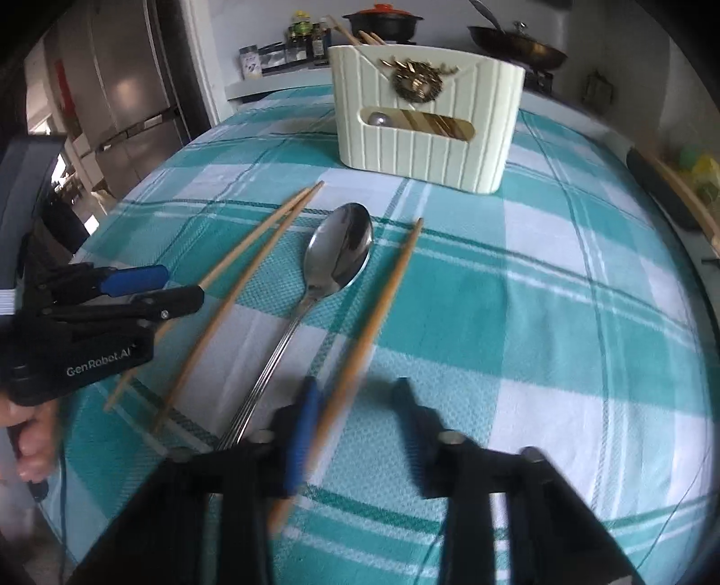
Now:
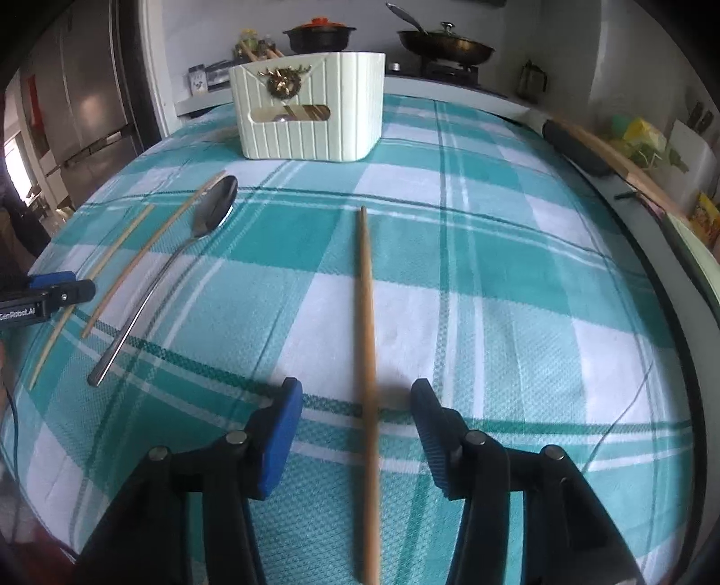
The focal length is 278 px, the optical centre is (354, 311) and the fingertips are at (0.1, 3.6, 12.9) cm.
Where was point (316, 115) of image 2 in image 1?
[440, 127]
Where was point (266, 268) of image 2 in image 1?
[441, 368]
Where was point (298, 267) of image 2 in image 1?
[479, 368]
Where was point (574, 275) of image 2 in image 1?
[679, 363]
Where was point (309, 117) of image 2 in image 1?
[435, 130]
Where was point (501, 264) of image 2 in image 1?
[639, 359]
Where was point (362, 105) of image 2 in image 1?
[510, 126]
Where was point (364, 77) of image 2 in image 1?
[517, 93]
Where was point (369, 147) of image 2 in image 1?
[500, 177]
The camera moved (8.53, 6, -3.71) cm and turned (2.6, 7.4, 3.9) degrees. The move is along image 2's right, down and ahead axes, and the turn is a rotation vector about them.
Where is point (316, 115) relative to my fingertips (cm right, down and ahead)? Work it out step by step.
In image 1: (440, 127)
Lens distortion: too large to triangulate
Depth by eye ≈ 22.9 cm
Right of the camera ≈ -4.0 cm
Down from the camera ≈ -20.0 cm
From the fingertips = (right, down, depth) − fingertips = (-4.0, -20.0, 22.9) − (0.1, 3.6, 12.9) = (-4.1, -23.6, 10.0) cm
Would closing now pinch that exact spot? no
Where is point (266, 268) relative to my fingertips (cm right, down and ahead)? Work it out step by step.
In image 1: (441, 368)
Lens distortion: small
With the camera's turn undone = (441, 368) rotated by (-2.6, -7.4, -3.9) degrees = (408, 374)
Disparity in x = 408 − 266 = 142 px
Pixels from centre = 408 − 354 = 54 px
Depth = (focal length × move right − pixels from centre × move ahead) / disparity = (278 × 8.53 − 54 × (-3.71)) / 142 = (2371.34 − (-200.34)) / 142 = 2571.68 / 142 = 18.1 cm
Right of the camera ≈ -6.0 cm
Down from the camera ≈ -2.9 cm
From the fingertips = (right, down, depth) − fingertips = (-6.0, -2.9, 18.1) − (0.1, 3.6, 12.9) = (-6.1, -6.5, 5.2) cm
Would closing now pinch that exact spot? no
